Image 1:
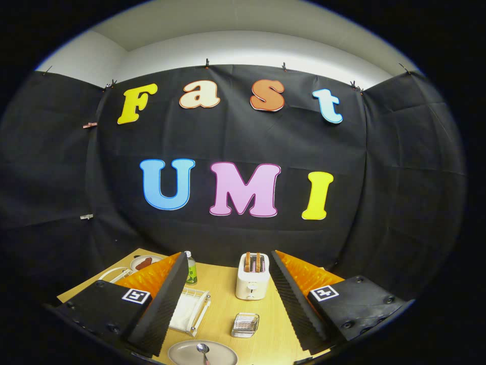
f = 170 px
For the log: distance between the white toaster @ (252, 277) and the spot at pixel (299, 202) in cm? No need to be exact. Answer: 52
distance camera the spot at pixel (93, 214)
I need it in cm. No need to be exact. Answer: 76
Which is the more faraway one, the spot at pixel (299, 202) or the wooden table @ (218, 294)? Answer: spot at pixel (299, 202)
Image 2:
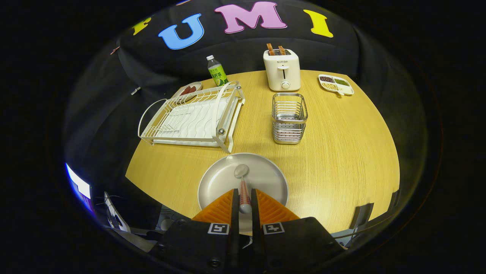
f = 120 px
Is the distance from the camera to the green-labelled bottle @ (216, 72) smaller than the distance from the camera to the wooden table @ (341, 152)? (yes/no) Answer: no
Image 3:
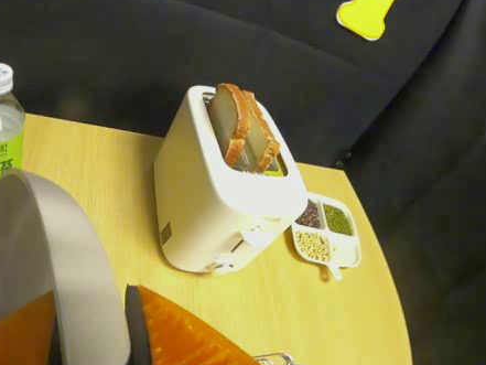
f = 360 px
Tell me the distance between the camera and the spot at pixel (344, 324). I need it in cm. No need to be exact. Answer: 51
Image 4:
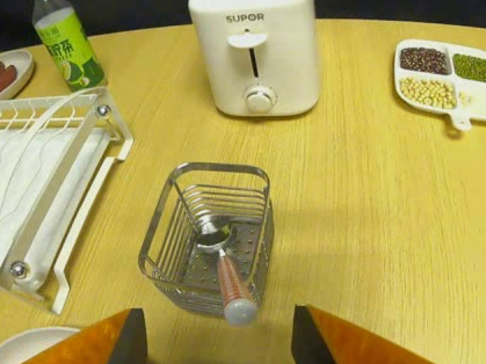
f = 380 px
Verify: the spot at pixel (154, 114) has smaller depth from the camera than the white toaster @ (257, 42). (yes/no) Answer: no
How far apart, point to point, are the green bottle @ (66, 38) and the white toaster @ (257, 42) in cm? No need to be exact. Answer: 27
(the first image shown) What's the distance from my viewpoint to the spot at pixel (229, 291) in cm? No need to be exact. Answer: 56
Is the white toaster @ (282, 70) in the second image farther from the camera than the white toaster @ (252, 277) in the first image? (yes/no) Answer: no
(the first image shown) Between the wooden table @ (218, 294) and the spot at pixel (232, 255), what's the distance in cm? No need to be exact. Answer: 32
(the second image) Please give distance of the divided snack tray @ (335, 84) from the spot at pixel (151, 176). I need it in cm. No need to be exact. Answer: 87
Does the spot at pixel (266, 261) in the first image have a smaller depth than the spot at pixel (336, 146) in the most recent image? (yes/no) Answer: no
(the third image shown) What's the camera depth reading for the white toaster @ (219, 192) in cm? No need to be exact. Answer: 34
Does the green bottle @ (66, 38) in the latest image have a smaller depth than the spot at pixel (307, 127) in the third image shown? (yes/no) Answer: yes
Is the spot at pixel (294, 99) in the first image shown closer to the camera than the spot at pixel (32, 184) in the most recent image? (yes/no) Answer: no
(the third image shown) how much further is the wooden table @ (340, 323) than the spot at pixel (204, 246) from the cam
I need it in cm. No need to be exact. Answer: 12
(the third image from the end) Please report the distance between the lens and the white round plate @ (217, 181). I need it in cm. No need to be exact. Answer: 27
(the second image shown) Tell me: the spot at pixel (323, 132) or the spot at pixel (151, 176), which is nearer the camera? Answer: spot at pixel (323, 132)
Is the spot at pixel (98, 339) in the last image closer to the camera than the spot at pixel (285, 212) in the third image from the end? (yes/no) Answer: no
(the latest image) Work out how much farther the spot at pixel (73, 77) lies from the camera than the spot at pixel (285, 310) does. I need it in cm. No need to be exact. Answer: 19
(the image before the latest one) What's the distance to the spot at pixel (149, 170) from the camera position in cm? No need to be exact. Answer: 53
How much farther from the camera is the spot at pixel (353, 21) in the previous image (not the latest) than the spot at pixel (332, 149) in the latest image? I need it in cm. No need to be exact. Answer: 27
